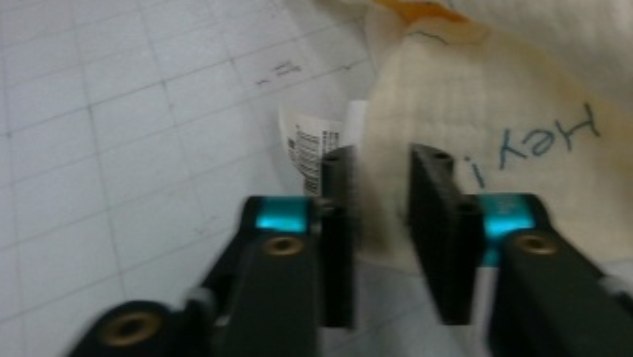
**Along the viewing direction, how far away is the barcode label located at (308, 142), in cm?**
11.6 centimetres

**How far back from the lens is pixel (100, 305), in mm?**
107 millimetres

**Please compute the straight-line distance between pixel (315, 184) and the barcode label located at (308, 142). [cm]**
1.6 centimetres

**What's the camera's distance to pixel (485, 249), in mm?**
70 millimetres

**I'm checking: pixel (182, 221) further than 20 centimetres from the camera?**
no

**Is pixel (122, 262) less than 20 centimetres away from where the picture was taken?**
yes

